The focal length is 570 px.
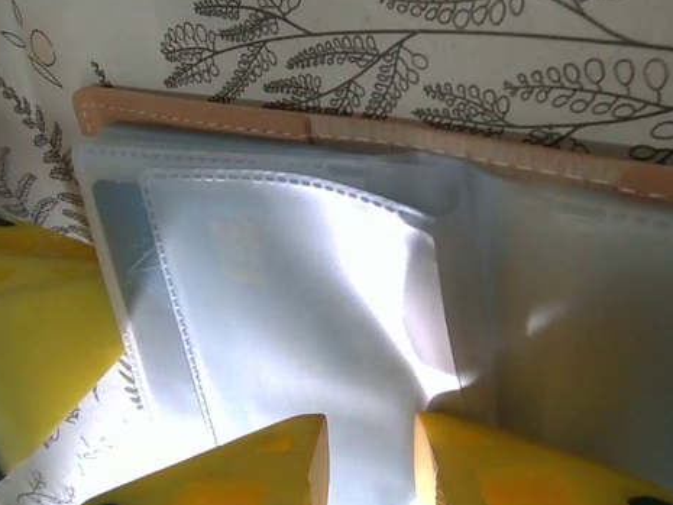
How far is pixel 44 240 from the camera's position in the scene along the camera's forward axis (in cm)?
12.9

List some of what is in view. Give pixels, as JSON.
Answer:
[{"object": "clear sleeve", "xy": [336, 314]}]

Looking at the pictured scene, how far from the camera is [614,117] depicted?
6.2 cm

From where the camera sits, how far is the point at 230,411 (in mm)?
115

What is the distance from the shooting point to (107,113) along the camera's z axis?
0.113 meters

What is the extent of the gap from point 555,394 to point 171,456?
98mm

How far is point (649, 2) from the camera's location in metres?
0.055

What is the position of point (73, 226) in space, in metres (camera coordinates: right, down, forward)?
(-0.064, -0.006, 0.141)

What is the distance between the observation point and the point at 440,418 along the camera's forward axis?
8.6 centimetres

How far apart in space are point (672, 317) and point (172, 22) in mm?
86

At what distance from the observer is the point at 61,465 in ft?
0.761

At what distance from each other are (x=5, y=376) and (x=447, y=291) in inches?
3.12

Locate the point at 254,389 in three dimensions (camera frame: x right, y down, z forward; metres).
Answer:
(-0.015, 0.026, 0.108)

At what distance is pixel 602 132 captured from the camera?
0.064 metres

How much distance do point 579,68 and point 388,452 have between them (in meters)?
0.068

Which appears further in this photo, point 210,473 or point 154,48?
point 154,48

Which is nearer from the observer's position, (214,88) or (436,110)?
(436,110)
